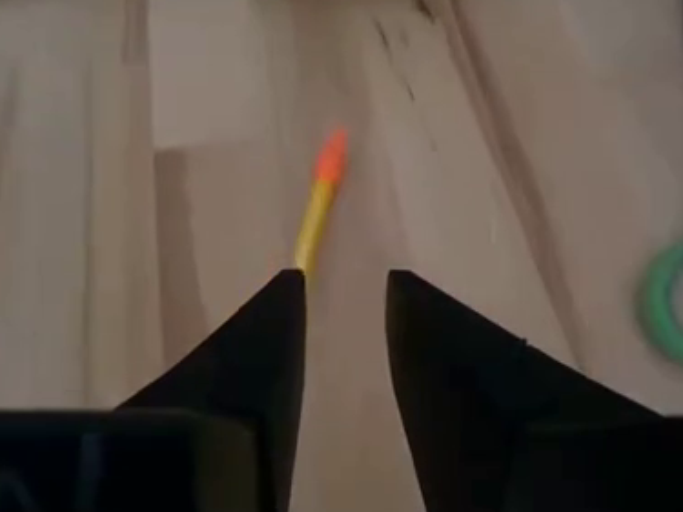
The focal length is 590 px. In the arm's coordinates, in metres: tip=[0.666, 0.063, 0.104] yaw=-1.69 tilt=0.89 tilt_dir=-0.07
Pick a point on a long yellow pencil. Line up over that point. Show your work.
Long yellow pencil: pixel (330, 159)
Going straight down, the gripper lands at: (351, 413)
Error right in the picture ≈ -0.003 m
Error up in the picture ≈ 0.095 m
Picture right, in the arm's axes = (cos(yaw), sin(yaw)) = (cos(-1.69), sin(-1.69)) = (-0.119, -0.993)
Picture up, in the arm's axes = (-sin(yaw), cos(yaw)) = (0.993, -0.119)
Move = error right · picture right + error up · picture up = -0.003 · (-0.119, -0.993) + 0.095 · (0.993, -0.119) = (0.095, -0.008) m
New position = tip + move = (0.666, 0.063) + (0.095, -0.008) = (0.761, 0.055) m
Length of the move = √(0.095² + (-0.008)²) = 0.095 m
Lined up to begin with (within 0.02 m)? 0.095 ≥ 0.02, so no
